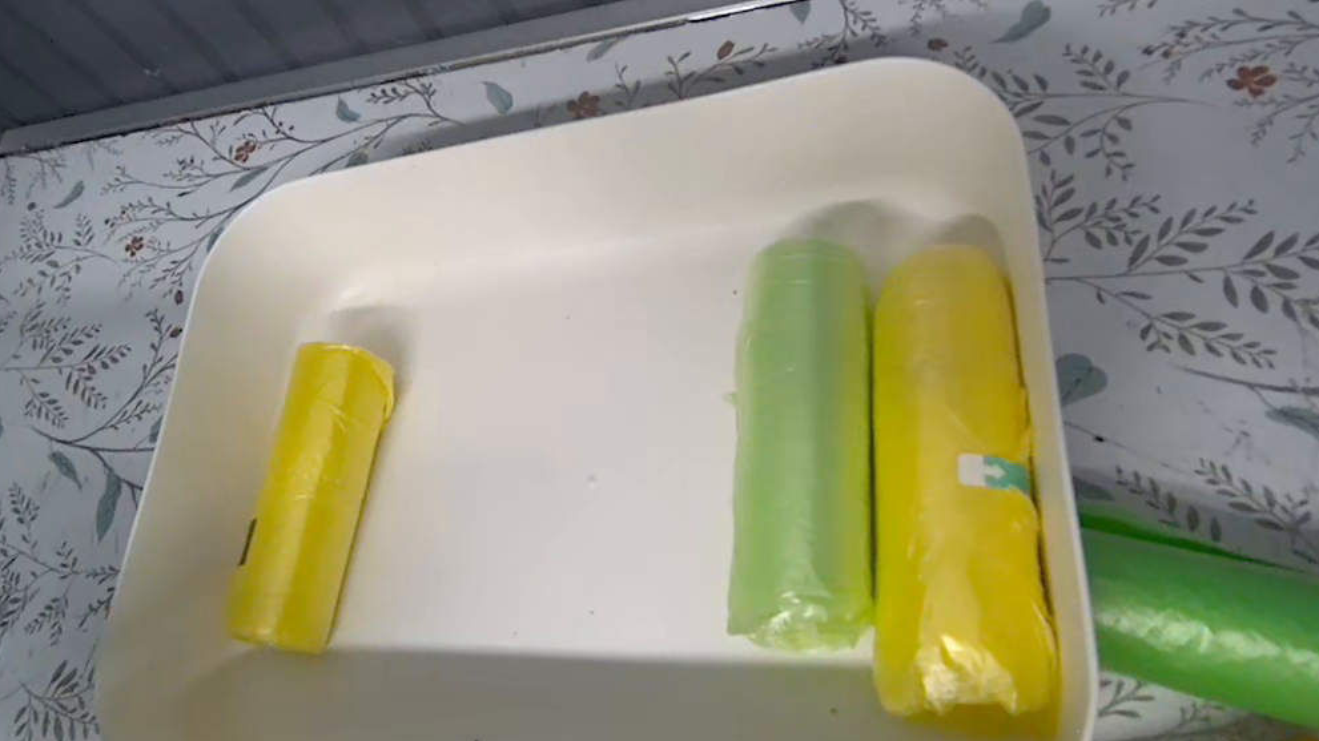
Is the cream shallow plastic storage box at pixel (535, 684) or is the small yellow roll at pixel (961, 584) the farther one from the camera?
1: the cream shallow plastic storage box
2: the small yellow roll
1
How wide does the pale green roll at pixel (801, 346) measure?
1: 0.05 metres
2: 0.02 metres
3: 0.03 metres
1
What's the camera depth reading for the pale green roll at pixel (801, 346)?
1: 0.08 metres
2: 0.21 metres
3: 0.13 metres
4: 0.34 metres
4
